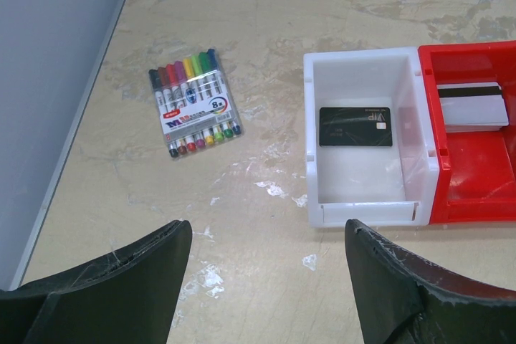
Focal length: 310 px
Turned upside down, would this picture show the black card seen at [352, 125] on the gripper's right?
=> No
Nudging the black card seen at [352, 125] sideways with fingers on its right side in the camera's view: toward the gripper or away from the gripper?
=> Toward the gripper
